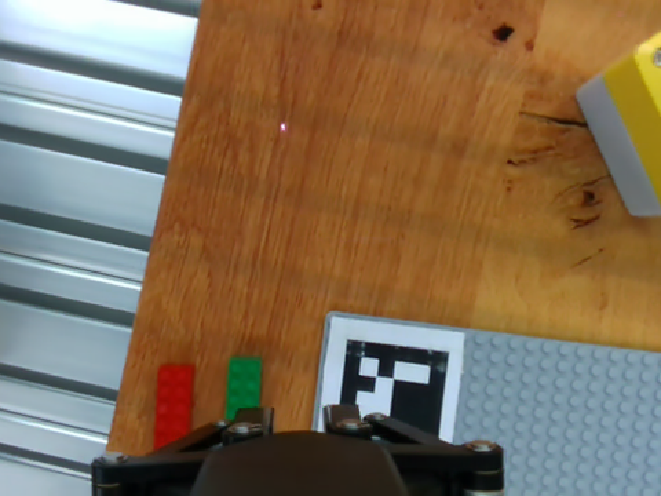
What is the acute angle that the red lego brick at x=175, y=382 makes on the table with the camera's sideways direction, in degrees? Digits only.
88
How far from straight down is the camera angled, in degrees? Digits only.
1
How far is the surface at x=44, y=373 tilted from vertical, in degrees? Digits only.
90
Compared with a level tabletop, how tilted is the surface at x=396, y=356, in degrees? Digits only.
1
